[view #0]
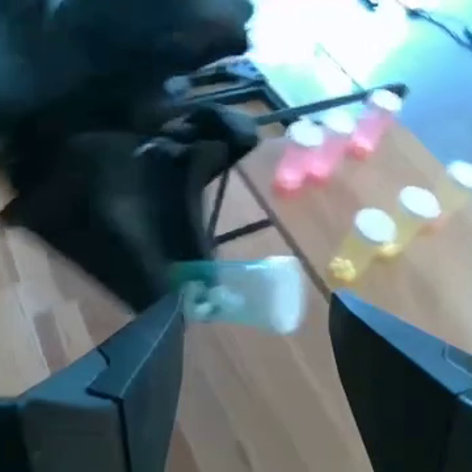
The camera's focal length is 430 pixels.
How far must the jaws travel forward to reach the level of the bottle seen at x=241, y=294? 2.5 centimetres.
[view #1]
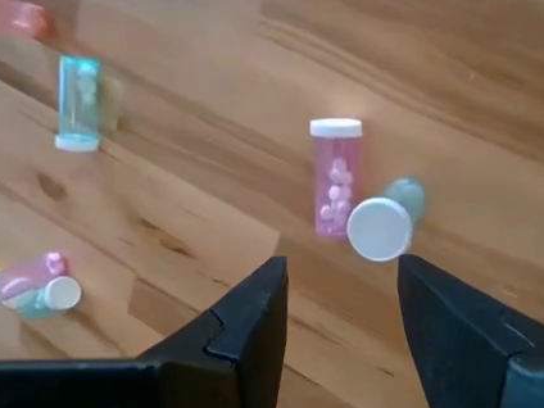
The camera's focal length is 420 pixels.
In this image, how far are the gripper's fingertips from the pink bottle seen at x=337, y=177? 13.2 centimetres.
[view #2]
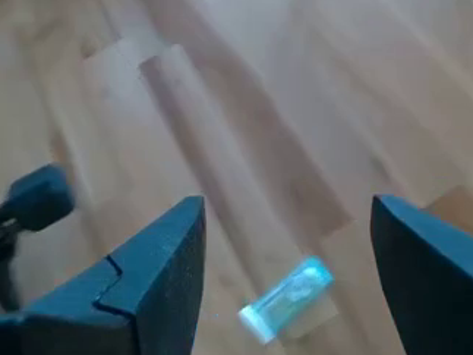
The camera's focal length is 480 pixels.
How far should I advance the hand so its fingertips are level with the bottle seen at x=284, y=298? 17.5 centimetres.
